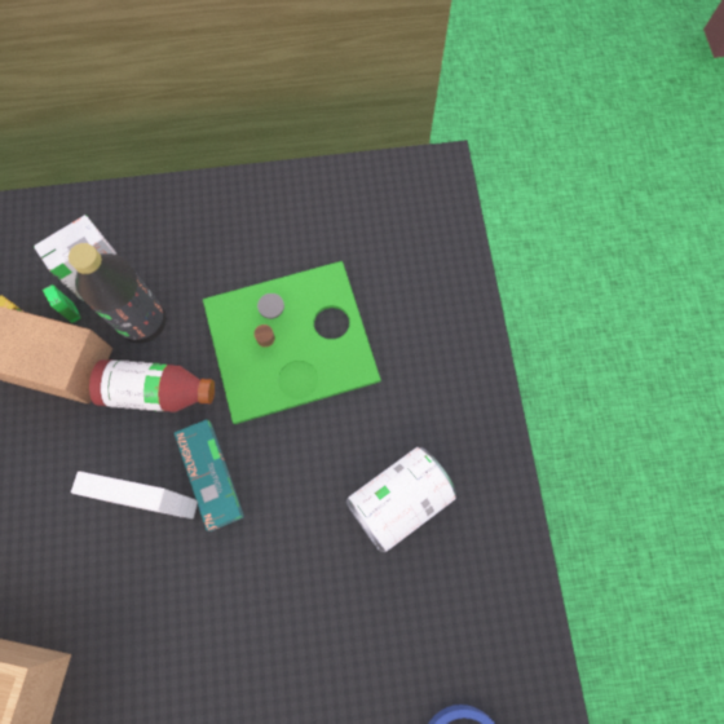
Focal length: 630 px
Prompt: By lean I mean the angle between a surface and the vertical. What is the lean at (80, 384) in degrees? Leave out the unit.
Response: 0

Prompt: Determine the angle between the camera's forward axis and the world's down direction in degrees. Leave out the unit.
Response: 18

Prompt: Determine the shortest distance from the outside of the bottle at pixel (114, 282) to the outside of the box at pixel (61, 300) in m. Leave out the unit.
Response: 0.050

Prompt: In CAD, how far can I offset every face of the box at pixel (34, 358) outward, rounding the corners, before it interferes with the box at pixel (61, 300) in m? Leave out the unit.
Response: 0.020

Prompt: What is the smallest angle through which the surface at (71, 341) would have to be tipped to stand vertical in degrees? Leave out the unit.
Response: 90

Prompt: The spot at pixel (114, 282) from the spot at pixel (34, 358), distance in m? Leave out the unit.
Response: 0.155

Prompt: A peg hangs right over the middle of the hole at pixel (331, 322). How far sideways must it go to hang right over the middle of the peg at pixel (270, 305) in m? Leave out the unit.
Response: 0.084

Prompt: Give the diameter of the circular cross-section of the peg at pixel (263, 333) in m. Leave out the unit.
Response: 0.025

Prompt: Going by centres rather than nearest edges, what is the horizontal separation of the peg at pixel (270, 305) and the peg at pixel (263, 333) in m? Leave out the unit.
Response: 0.045

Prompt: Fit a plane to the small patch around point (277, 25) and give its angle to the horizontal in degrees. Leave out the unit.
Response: 90

